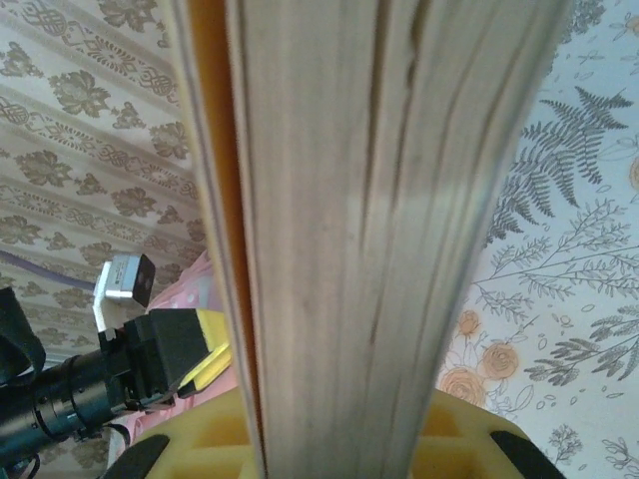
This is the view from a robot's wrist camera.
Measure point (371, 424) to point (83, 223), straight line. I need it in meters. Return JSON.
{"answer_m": 0.745}
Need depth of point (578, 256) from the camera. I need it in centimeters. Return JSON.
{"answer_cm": 28.4}
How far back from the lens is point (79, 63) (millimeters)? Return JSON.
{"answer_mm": 504}
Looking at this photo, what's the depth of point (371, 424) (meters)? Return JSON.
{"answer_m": 0.058}
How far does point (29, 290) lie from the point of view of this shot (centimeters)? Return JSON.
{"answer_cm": 74.1}
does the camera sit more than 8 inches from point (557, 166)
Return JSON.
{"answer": true}
